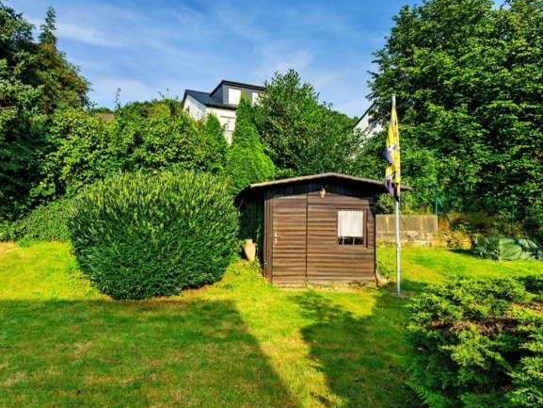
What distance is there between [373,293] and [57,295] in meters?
8.10

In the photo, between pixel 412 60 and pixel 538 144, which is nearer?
pixel 538 144

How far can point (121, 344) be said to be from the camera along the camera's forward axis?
15.0 ft

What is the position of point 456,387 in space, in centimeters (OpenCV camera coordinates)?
(141, 143, 244)

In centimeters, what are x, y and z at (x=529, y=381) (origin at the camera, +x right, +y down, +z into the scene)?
(141, 99, 180)

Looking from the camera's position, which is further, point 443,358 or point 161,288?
point 161,288

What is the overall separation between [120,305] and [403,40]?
2398 cm

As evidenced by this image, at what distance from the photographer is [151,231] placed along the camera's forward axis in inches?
267

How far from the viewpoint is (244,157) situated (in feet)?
51.9

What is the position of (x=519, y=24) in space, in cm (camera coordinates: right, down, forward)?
(1360, -985, 2001)

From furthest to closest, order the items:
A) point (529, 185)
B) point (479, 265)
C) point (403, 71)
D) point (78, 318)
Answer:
point (403, 71), point (529, 185), point (479, 265), point (78, 318)

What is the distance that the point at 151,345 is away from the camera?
4.59 meters

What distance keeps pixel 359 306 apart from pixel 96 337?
546 cm

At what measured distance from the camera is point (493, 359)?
2.19 meters

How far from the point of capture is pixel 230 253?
8.41 metres

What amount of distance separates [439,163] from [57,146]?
60.0ft

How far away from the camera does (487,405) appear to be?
2.01 metres

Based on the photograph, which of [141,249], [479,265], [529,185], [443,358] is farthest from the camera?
[529,185]

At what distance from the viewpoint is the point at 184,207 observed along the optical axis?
7197mm

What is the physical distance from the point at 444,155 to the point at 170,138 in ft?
47.7

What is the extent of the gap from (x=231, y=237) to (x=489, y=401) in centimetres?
671

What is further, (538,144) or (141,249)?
(538,144)

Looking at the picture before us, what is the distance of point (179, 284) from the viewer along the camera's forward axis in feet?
24.0
